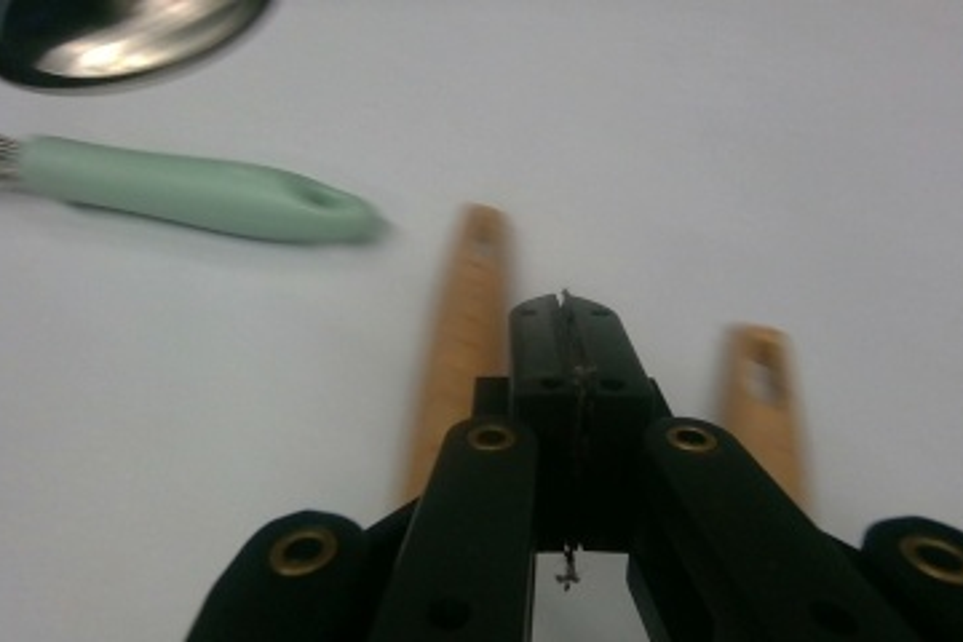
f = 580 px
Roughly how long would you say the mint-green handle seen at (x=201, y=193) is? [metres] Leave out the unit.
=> 0.129
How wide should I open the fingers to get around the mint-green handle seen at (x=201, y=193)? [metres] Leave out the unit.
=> 0.024
